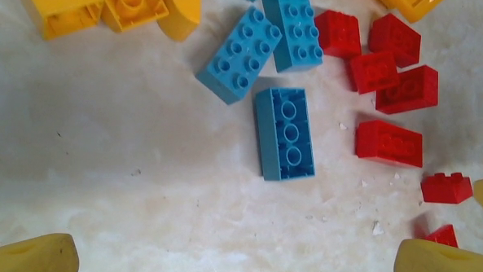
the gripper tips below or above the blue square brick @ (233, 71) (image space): Below.
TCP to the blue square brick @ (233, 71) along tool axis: 14 cm.
